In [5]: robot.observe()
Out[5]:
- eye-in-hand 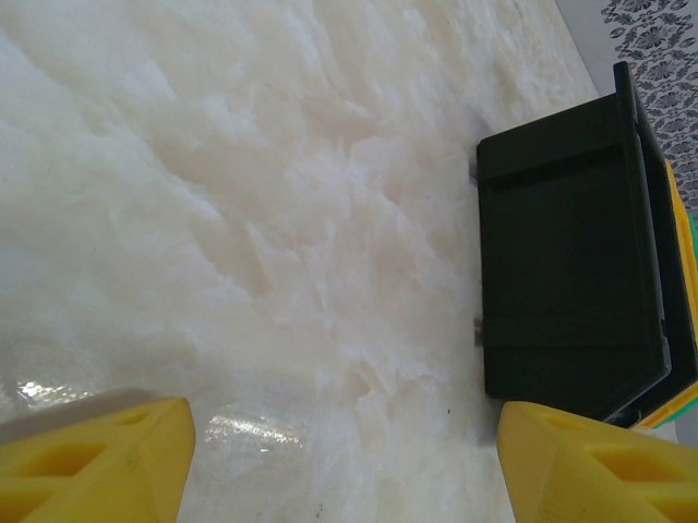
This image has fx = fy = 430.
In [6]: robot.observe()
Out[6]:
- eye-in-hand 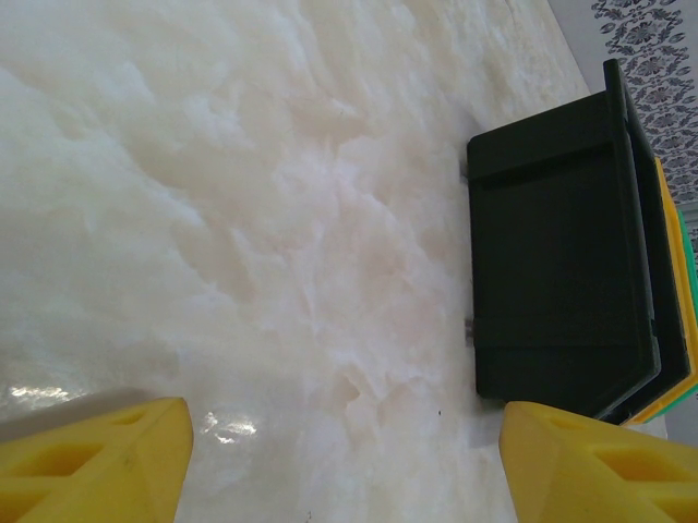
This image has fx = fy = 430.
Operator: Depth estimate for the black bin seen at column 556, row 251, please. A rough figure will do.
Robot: 20 centimeters
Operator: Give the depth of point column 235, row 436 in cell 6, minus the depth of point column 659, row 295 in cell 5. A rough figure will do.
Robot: -5 centimeters
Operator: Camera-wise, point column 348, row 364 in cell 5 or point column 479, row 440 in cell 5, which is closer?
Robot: point column 348, row 364 in cell 5
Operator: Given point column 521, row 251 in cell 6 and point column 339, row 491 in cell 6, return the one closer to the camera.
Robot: point column 339, row 491 in cell 6
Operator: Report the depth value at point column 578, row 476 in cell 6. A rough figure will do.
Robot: 6 centimeters
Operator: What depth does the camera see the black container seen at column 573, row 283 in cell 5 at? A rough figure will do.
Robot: 20 centimeters
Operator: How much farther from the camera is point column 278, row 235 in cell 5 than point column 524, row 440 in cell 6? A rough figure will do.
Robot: 5 centimeters
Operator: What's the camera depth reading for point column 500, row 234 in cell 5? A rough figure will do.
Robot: 23 centimeters
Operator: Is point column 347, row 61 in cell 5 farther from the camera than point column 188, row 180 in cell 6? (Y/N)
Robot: Y
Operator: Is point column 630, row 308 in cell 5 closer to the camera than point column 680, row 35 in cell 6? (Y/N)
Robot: Y
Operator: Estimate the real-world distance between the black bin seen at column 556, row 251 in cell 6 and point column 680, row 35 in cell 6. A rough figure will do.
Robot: 47 centimeters
